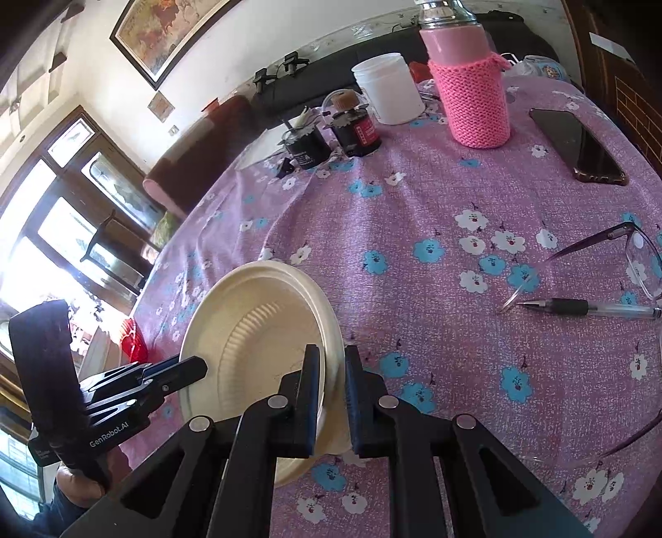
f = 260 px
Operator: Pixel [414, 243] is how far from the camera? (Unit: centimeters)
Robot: 20
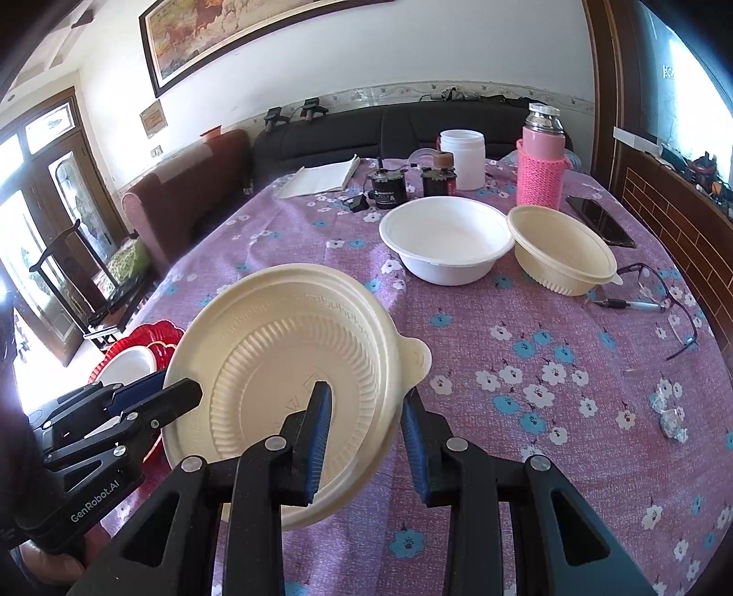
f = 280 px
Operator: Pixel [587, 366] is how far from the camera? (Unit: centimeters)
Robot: 19
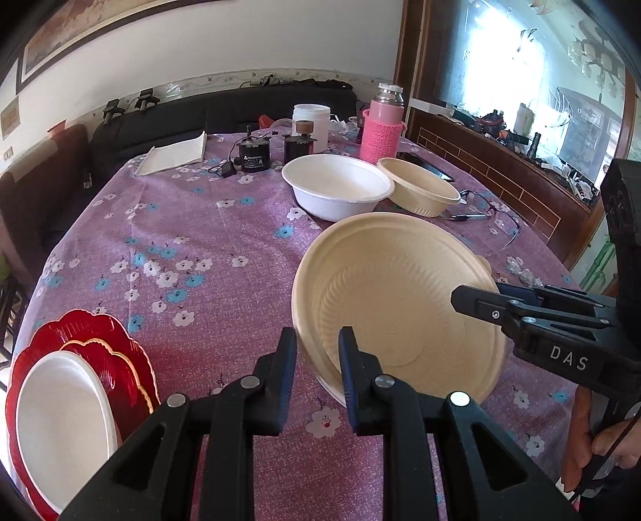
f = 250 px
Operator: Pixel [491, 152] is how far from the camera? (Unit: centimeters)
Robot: 81
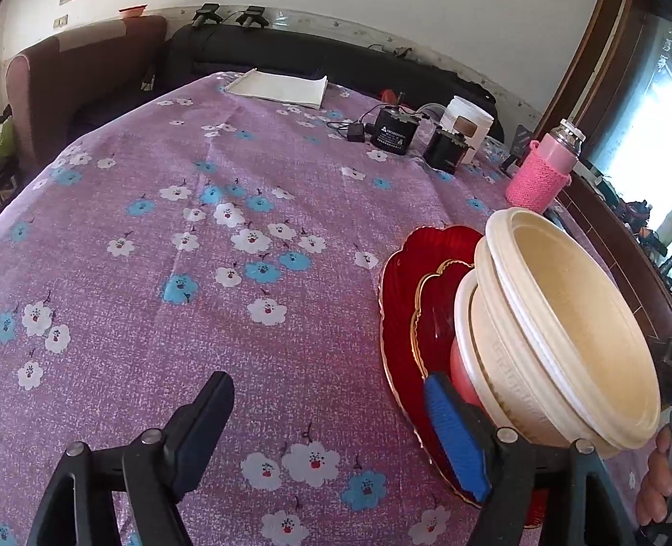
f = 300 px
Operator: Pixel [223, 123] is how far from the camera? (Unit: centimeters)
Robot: 32
